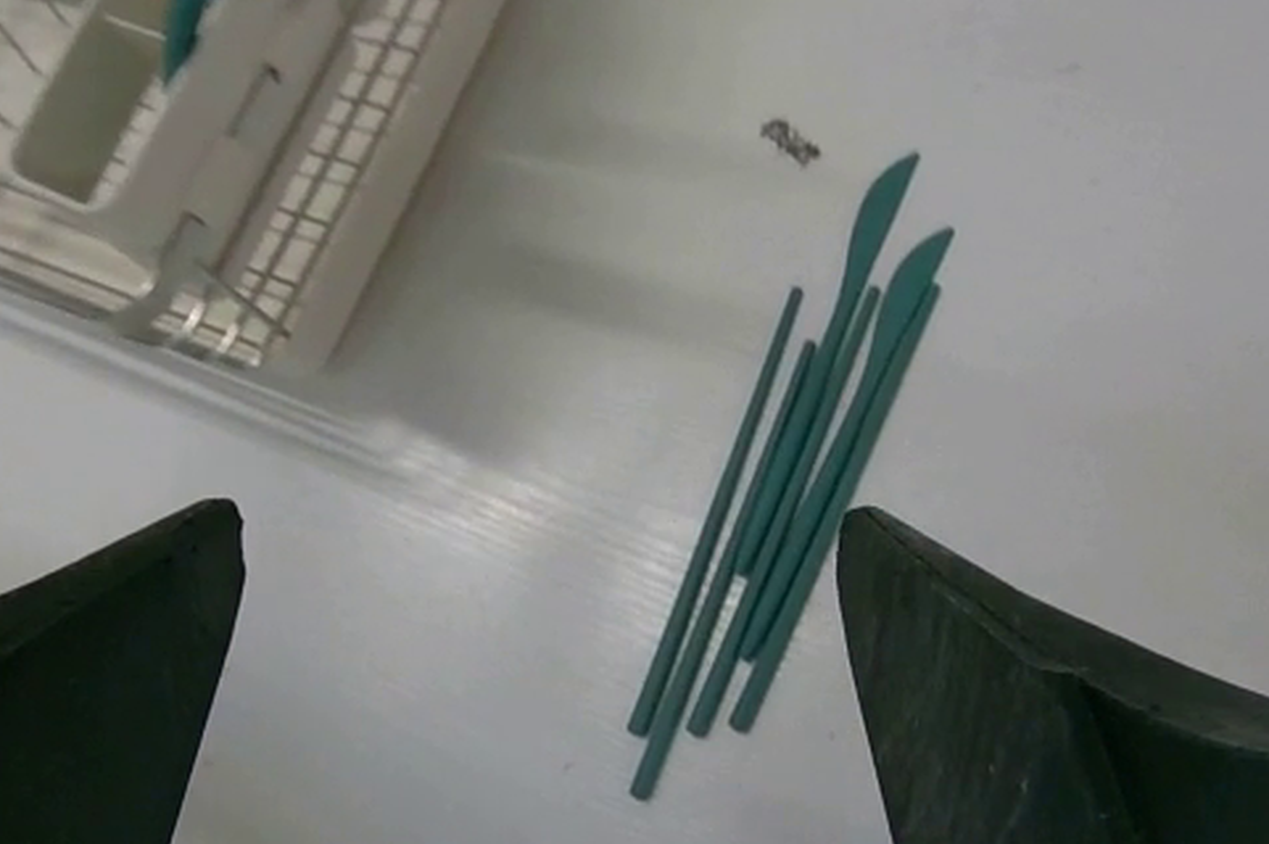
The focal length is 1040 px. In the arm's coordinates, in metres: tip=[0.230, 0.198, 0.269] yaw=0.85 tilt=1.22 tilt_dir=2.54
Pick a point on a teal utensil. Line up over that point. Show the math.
Teal utensil: pixel (671, 639)
Spot straight below the gripper: (784, 667)
Offset right in the image ≈ -0.043 m
Offset up in the image ≈ 0.011 m
Image right, in the arm's axes = (cos(yaw), sin(yaw)) = (cos(0.85), sin(0.85)) = (0.660, 0.751)
Image up, in the arm's axes = (-sin(yaw), cos(yaw)) = (-0.751, 0.660)
Move = offset right * image right + offset up * image up = -0.043 * (0.660, 0.751) + 0.011 * (-0.751, 0.660) = (-0.037, -0.025) m
Goal = tip + move = (0.230, 0.198) + (-0.037, -0.025) = (0.193, 0.173) m
Length of the move = sqrt((-0.037)^2 + (-0.025)^2) = 0.045 m
Already lined up (within 0.02 m)? 0.045 >= 0.02, so no
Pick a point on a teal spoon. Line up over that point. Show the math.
Teal spoon: pixel (911, 291)
Spot straight below the gripper: (784, 667)
Offset right in the image ≈ 0.058 m
Offset up in the image ≈ 0.144 m
Image right, in the arm's axes = (cos(yaw), sin(yaw)) = (cos(0.85), sin(0.85)) = (0.660, 0.751)
Image up, in the arm's axes = (-sin(yaw), cos(yaw)) = (-0.751, 0.660)
Move = offset right * image right + offset up * image up = 0.058 * (0.660, 0.751) + 0.144 * (-0.751, 0.660) = (-0.070, 0.139) m
Goal = tip + move = (0.230, 0.198) + (-0.070, 0.139) = (0.160, 0.337) m
Length of the move = sqrt((-0.070)^2 + 0.139^2) = 0.156 m
Already lined up (within 0.02 m)? 0.156 >= 0.02, so no
